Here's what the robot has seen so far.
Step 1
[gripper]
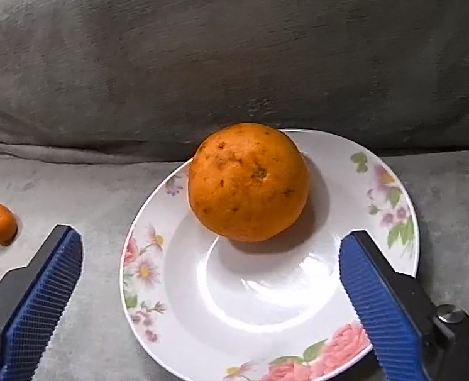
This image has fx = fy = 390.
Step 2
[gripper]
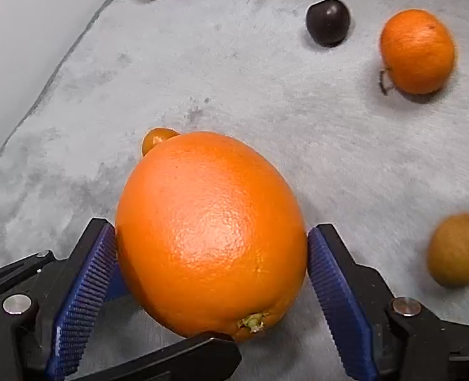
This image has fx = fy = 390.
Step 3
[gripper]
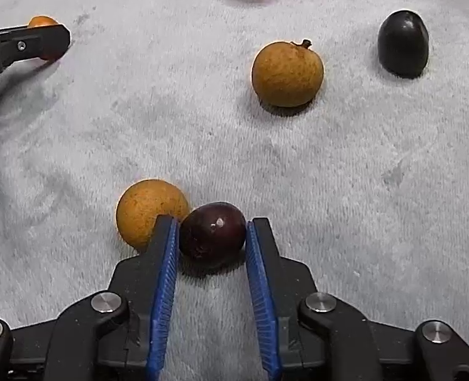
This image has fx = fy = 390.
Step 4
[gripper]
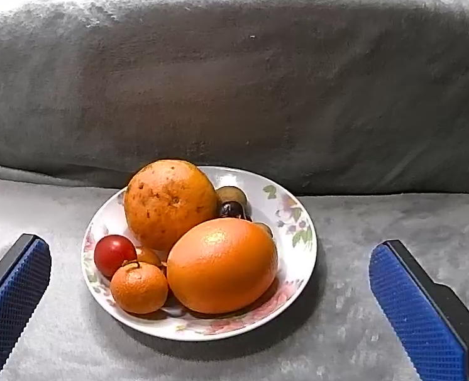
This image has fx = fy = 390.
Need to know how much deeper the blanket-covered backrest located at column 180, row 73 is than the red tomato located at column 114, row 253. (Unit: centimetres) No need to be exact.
5 cm
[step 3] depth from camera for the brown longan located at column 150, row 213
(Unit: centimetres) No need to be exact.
13 cm
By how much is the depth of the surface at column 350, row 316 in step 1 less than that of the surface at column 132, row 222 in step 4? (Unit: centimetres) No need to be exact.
10 cm
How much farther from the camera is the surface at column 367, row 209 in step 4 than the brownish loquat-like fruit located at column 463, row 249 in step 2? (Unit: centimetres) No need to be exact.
24 cm
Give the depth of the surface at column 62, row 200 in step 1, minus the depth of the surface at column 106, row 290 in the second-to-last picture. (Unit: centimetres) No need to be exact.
25 cm
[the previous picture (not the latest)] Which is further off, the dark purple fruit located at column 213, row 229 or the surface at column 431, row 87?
the surface at column 431, row 87
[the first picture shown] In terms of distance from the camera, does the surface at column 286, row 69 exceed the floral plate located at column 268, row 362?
yes
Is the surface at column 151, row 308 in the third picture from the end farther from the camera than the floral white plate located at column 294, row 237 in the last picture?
no
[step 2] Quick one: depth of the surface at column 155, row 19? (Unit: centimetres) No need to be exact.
27 cm
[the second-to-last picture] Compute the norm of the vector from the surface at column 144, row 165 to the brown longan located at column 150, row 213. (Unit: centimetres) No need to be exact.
4 cm
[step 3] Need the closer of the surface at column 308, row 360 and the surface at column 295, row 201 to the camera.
the surface at column 308, row 360
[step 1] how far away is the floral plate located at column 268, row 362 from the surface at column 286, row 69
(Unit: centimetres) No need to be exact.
17 cm
